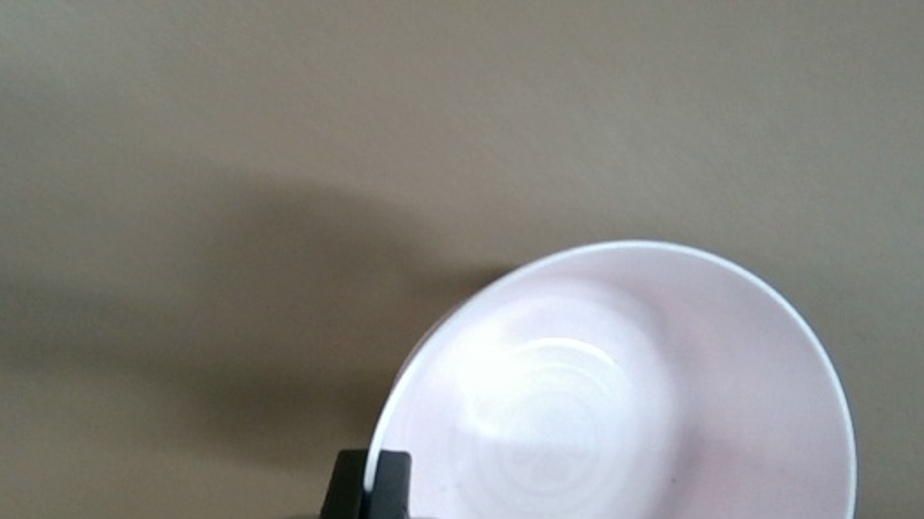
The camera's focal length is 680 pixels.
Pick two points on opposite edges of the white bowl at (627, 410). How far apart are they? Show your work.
Physical size ≈ 11.3 cm
Opposite edges: (423, 341), (852, 508)
Apparent size = √((852 − 423)² + (508 − 341)²) = 460 px
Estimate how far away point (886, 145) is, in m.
0.315
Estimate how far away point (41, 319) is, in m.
0.270
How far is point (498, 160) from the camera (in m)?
0.288
